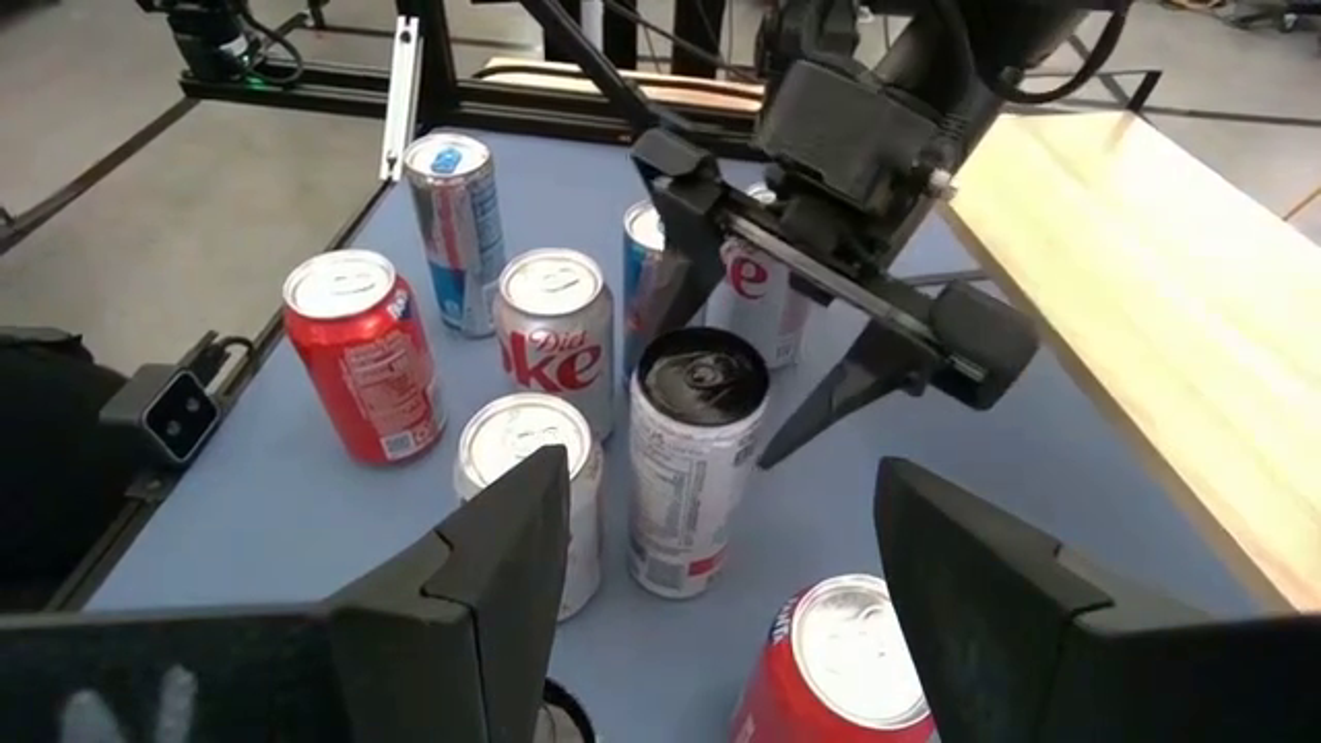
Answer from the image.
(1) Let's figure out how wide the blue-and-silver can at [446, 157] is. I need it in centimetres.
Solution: Maybe 5.2 centimetres.
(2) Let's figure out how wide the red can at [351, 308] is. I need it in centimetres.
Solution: About 6.2 centimetres.
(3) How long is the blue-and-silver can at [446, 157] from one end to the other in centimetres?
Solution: Best guess, 14.4 centimetres.
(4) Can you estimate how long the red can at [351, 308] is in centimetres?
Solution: Roughly 12.7 centimetres.
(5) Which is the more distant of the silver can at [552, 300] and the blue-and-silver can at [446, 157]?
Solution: That's the blue-and-silver can.
